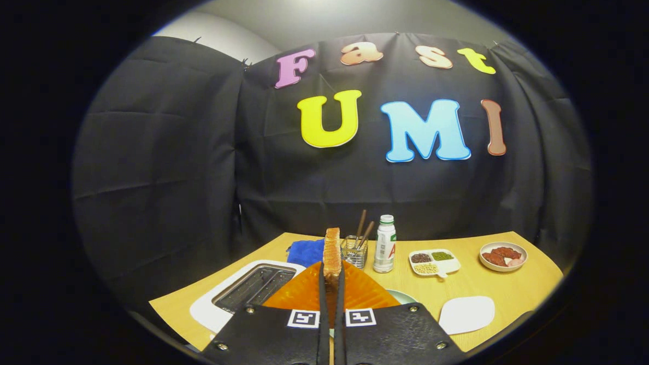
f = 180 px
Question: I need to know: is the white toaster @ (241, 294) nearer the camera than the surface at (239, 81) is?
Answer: Yes

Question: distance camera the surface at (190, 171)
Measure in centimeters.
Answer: About 74.6 centimeters

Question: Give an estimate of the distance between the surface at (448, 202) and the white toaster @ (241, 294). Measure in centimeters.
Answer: About 76.6 centimeters

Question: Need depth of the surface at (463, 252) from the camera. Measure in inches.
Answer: About 18.3 inches

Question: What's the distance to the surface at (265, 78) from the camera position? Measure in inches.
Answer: About 35.8 inches

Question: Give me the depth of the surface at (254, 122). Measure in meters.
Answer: About 0.928 meters

